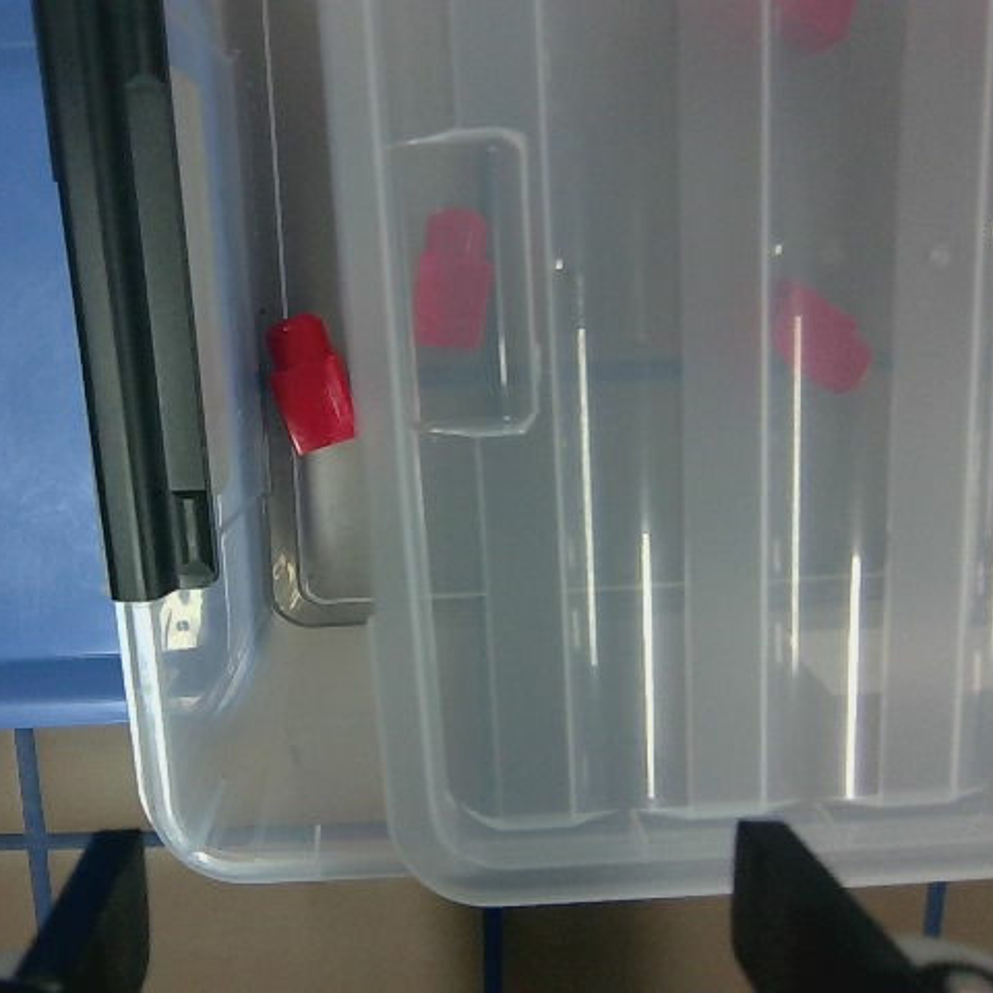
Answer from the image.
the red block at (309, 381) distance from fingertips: 270 mm
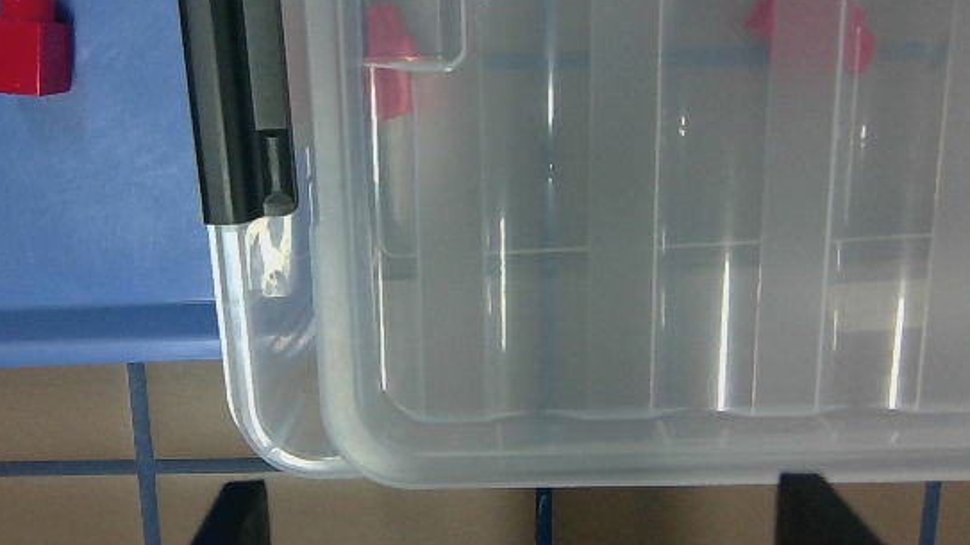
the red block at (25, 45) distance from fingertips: 364 mm
